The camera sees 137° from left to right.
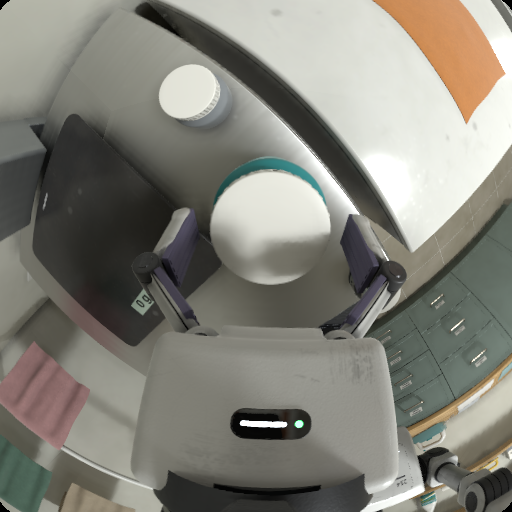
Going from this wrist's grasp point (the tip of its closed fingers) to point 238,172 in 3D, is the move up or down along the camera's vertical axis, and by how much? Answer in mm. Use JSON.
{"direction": "up", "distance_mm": 34}

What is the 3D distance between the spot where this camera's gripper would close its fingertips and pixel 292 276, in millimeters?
36

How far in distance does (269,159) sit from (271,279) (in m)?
0.078

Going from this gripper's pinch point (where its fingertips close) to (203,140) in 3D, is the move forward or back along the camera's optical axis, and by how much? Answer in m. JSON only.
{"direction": "forward", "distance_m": 0.069}

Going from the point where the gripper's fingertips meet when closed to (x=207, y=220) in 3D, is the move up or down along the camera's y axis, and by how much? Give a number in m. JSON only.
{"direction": "up", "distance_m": 0.022}

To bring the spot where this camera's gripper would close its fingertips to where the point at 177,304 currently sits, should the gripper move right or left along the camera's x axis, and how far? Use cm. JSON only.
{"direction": "left", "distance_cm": 4.1}

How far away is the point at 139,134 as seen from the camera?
0.198 m

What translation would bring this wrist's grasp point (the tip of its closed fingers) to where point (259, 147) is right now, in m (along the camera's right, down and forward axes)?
(-0.006, -0.094, 0.071)

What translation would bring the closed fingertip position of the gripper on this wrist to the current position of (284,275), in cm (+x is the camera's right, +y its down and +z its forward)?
(0.8, 3.3, 0.0)

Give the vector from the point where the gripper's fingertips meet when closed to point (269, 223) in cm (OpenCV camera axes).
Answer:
(-0.2, 0.2, -1.5)

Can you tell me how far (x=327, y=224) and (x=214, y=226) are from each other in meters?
0.065

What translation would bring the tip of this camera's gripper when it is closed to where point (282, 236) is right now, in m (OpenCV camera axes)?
(0.006, 0.009, -0.012)

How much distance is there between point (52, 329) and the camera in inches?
24.04

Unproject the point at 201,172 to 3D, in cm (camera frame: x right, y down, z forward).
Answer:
(-6.0, -9.3, 22.0)

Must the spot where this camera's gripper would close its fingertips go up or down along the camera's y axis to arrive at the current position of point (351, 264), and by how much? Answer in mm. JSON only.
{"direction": "down", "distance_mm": 25}

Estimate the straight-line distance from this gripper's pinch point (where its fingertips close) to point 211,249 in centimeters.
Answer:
11.9

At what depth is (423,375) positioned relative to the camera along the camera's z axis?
826 mm

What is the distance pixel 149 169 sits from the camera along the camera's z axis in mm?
219

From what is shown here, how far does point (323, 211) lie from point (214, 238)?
0.065 meters

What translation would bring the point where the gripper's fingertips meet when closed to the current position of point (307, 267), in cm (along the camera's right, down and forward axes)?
(2.3, 2.7, -0.3)
